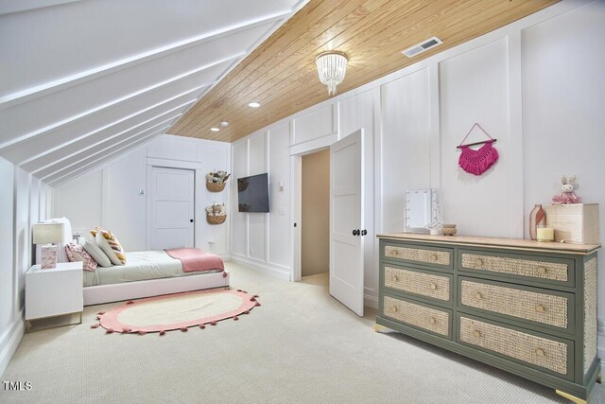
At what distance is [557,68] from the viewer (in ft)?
7.62

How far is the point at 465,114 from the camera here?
2.84 metres

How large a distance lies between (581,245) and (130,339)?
11.4 ft

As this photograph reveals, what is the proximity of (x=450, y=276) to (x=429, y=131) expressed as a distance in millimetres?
1445

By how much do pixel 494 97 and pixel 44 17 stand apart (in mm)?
2974

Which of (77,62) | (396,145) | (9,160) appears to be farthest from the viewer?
(396,145)

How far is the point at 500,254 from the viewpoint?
214 centimetres

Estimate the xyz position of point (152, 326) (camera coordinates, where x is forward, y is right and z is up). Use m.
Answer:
(2.98, -1.43, -1.19)

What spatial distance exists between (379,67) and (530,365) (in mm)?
2826

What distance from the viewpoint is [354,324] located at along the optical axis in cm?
309

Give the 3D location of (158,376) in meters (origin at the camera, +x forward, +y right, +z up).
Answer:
(2.12, -0.98, -1.18)

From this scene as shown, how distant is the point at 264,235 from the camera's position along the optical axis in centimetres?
566

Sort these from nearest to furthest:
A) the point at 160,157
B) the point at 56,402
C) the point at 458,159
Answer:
the point at 56,402
the point at 458,159
the point at 160,157

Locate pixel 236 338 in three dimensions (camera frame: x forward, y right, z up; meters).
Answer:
(2.74, -0.58, -1.20)

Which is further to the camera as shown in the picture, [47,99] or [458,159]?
[458,159]

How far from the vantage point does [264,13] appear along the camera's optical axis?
194 cm

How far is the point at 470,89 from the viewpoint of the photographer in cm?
280

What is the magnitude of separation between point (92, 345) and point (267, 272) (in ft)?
10.1

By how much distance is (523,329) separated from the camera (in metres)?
2.03

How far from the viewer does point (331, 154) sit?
4082mm

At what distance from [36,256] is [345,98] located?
3.88 m

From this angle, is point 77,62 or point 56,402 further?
point 56,402
